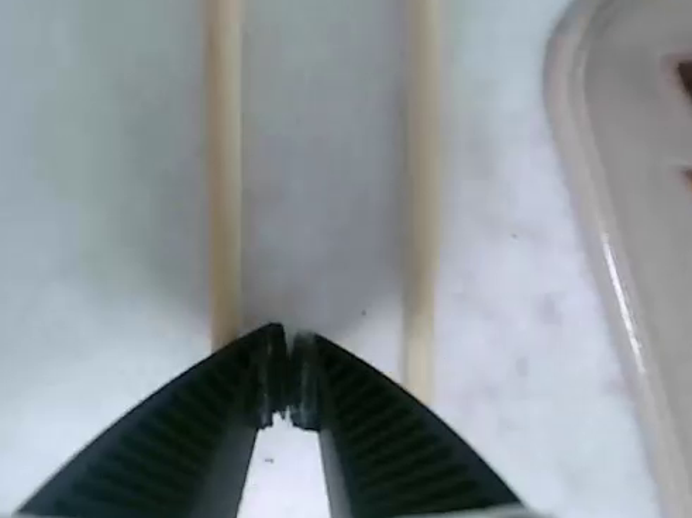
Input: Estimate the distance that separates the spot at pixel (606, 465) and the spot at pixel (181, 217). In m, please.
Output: 0.117 metres
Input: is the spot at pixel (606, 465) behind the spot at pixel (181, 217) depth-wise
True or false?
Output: true
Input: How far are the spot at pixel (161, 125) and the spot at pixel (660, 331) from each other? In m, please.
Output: 0.117 metres
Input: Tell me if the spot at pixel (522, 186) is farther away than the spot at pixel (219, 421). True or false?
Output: true
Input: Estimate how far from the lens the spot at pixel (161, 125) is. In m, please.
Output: 0.124 metres
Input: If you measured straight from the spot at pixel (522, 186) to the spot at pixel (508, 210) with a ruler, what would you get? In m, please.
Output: 0.006 metres
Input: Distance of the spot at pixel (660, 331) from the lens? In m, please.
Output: 0.147 metres
